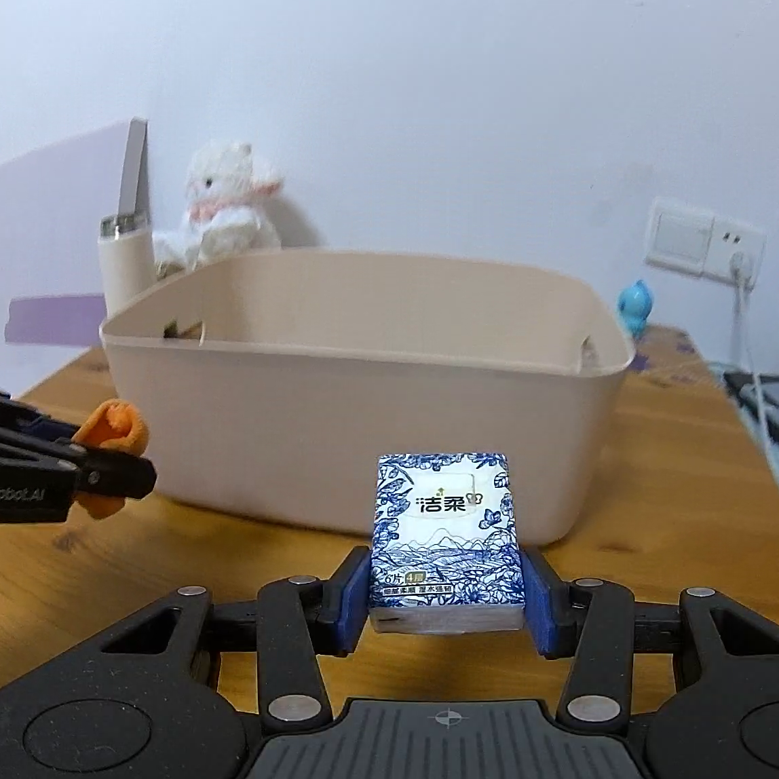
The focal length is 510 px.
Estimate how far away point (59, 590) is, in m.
0.22
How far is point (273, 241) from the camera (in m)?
0.65
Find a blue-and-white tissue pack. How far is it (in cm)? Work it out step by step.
Pixel: (444, 530)
Edge pixels: (372, 545), (517, 542)
Span in the image = sqrt((517 - 372)**2 + (545 - 542)**2) = 145 px
Real span ~ 4.1 cm
Distance from the camera = focal length * real span / span in the image = 510 * 4.1 / 145 = 14.4 cm
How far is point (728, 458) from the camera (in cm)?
39.1
